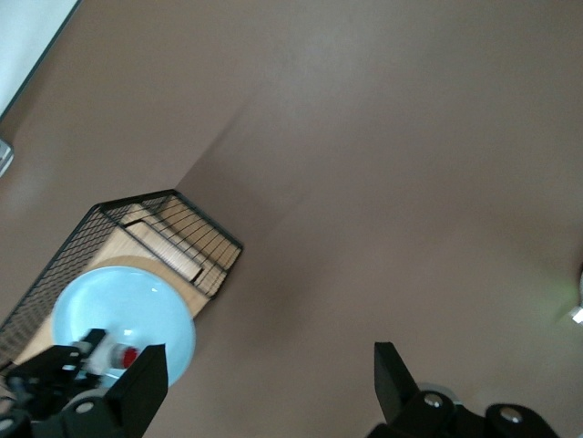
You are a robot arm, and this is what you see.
**Question:** How much further along its pointing direction must the tool tip go to reach the level of the plate at (100, 314)?
**Answer:** About 29.1 centimeters.

**Question:** Please say if the plate at (100, 314) is on the left or right of the tool.
**Answer:** I'm going with left.

